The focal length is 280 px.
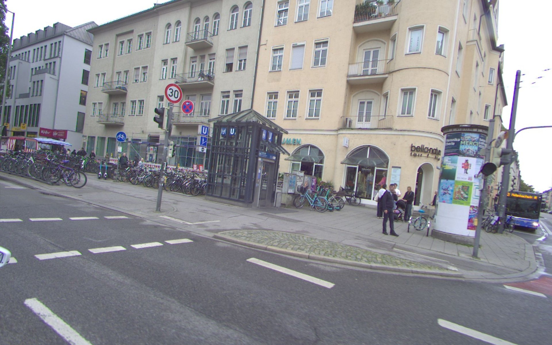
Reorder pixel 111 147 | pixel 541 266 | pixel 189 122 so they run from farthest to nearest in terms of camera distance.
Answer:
pixel 111 147 > pixel 189 122 > pixel 541 266

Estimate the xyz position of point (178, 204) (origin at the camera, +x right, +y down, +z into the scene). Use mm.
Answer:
(-3643, 868, 10434)

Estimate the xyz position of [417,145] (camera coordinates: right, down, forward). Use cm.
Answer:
(870, -204, 1758)

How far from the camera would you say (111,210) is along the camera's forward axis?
8.23 metres

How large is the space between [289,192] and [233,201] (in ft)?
9.94

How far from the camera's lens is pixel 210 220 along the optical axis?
823 centimetres

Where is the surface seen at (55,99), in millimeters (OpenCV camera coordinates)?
(-35263, -12378, 45012)

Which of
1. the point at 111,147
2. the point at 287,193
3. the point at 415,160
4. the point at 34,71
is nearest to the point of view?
the point at 287,193

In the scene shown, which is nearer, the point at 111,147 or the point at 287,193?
the point at 287,193

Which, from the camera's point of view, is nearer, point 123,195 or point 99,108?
point 123,195

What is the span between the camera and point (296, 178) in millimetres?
14267

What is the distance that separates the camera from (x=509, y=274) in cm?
664

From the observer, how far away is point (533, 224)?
20499mm

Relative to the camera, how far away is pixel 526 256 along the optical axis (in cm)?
953

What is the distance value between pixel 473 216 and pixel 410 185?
767 centimetres

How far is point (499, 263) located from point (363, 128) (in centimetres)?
1273

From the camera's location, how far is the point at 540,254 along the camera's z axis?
10451 mm

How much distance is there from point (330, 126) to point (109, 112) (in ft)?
103

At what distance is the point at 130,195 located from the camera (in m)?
11.4

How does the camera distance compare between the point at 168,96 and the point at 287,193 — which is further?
the point at 287,193

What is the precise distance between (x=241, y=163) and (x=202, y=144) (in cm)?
1021

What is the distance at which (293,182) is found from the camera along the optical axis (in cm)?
1413

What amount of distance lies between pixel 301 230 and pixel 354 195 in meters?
12.0
